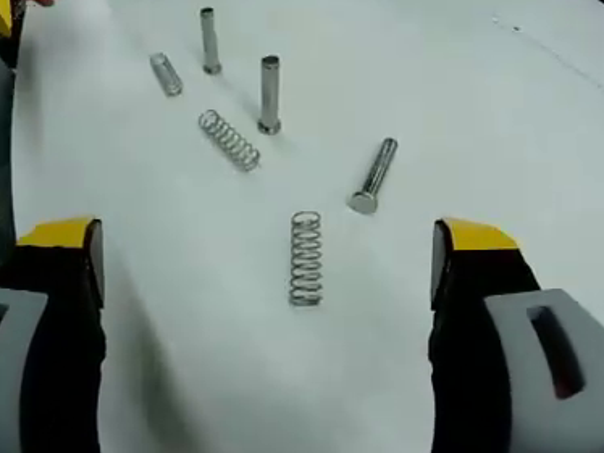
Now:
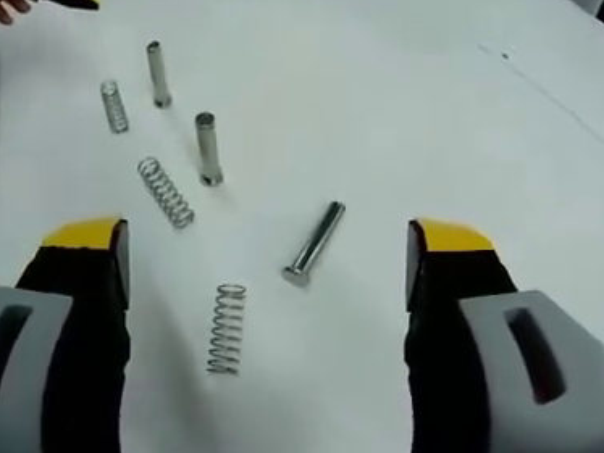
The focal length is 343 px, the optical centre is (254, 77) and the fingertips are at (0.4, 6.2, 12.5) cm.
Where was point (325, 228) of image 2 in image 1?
[382, 159]
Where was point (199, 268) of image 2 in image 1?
[269, 202]
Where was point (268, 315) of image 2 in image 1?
[342, 241]
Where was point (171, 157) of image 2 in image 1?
[230, 111]
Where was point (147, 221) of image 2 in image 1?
[210, 169]
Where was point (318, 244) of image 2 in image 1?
[381, 170]
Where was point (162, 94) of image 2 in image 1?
[212, 61]
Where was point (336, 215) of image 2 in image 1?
[391, 148]
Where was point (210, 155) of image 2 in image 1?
[271, 101]
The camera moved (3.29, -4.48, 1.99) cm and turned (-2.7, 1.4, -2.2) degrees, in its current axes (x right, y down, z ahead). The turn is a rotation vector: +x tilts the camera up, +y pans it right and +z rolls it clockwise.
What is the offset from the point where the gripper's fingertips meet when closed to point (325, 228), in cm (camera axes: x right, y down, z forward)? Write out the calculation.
Match in image 1: (382, 159)
Lens distortion: too large to triangulate
Depth by eye ~ 18.9 cm
Right of the camera ~ 4.2 cm
Down from the camera ~ 9.2 cm
Offset = (right, down, depth) - fingertips = (4.2, 9.2, 18.9) - (0.4, 6.2, 12.5) = (3.8, 3.0, 6.4) cm
Would the fingertips close on that exact spot? no
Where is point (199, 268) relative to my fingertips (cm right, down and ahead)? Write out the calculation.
Match in image 1: (269, 202)
Lens distortion: too large to triangulate
Depth by eye ~ 17.4 cm
Right of the camera ~ -3.2 cm
Down from the camera ~ 11.1 cm
Offset = (right, down, depth) - fingertips = (-3.2, 11.1, 17.4) - (0.4, 6.2, 12.5) = (-3.6, 4.9, 4.9) cm
Would the fingertips close on that exact spot? no
